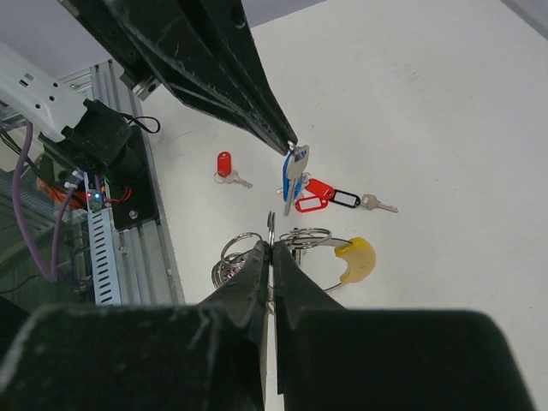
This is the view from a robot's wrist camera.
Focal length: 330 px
Could you estimate how far the blue plastic tag at (287, 172) is from the camera? (Unit: cm)
22
Work out how far pixel (417, 219) is from the camera's viewpoint. (Unit: cm)
46
If you measured straight from the blue plastic tag at (287, 172) to pixel (96, 187) with a ruler, what would you get? (Unit: cm)
47
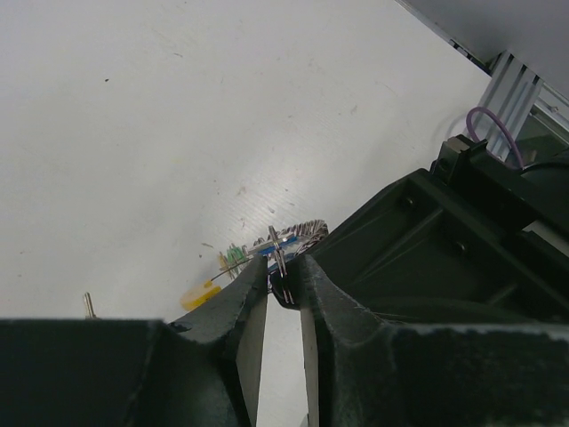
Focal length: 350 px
Could you estimate how far pixel (469, 96) is from the camera? (Unit: cm)
57
Work out how far pixel (141, 155) is from the camera's viewpoint. (Unit: cm)
45
If you measured straight from pixel (469, 96) to pixel (540, 390) with a ruler, what would you get? (Unit: cm)
64
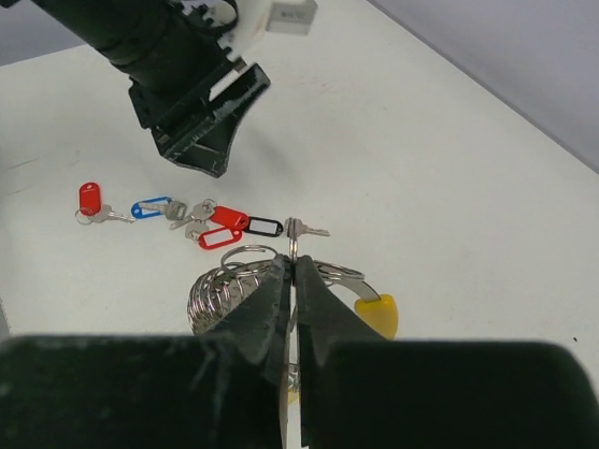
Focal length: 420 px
Could you estimate how far pixel (34, 156) is from the camera? (Unit: cm)
50
Work out how far pixel (296, 117) is from the camera's viewpoint. (Unit: cm)
58
If you measured straight from pixel (296, 117) to pixel (459, 96) with a ruler, what would you get? (Unit: cm)
27
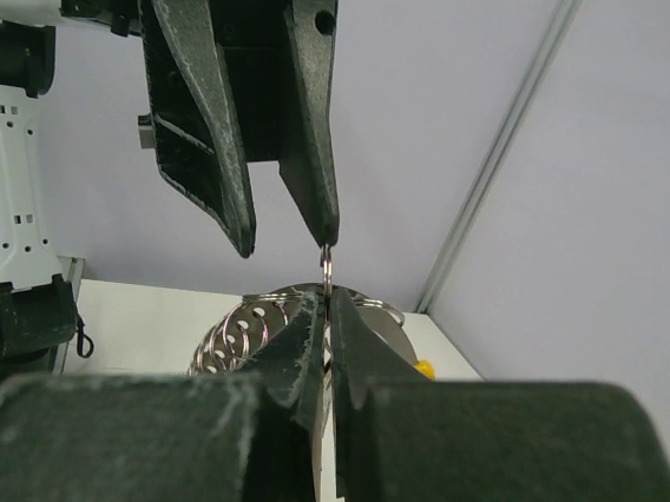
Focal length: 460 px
Could you estimate how far pixel (315, 54) is from the camera? (Unit: cm)
16
Work out how far pixel (126, 68) is from the camera's viewpoint. (Unit: cm)
66
If you measured straight from pixel (126, 68) to pixel (315, 54) with a ruler, what would you get? (Unit: cm)
61
